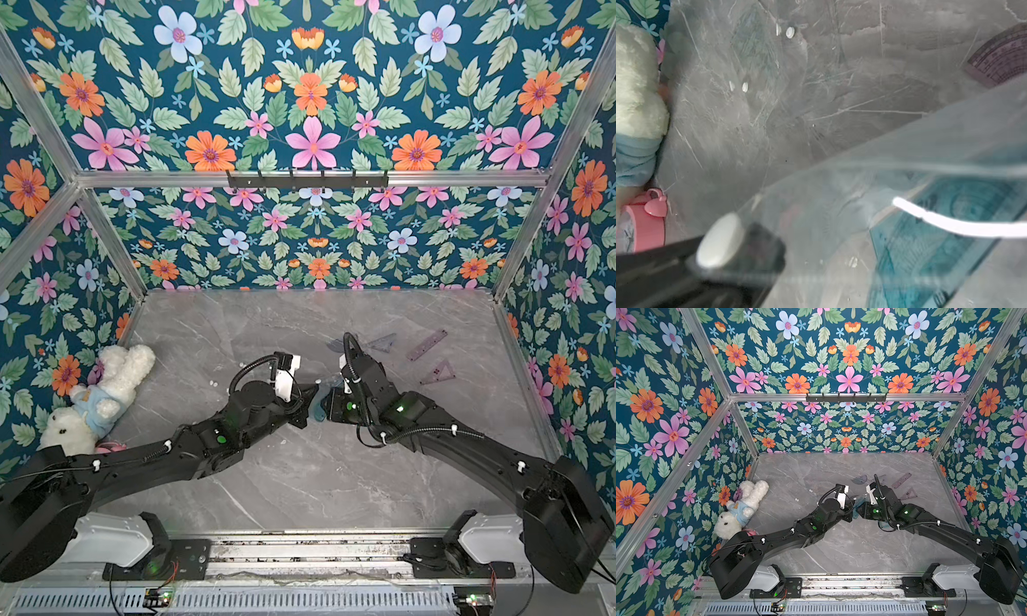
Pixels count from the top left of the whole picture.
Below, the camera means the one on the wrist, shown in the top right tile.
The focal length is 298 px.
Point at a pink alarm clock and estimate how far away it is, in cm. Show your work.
Location: (638, 221)
Edges: (618, 220), (664, 220)
Size in the image = 664 - 618 = 46 px
Physical size ≈ 7.6 cm
Distance = focal length × physical size / size in the image = 298 × 7.6 / 46 = 49.2 cm
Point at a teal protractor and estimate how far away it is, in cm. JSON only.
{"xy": [917, 265], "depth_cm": 23.2}
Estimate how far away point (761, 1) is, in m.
0.39
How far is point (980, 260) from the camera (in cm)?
21.0
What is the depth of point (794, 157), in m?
0.33
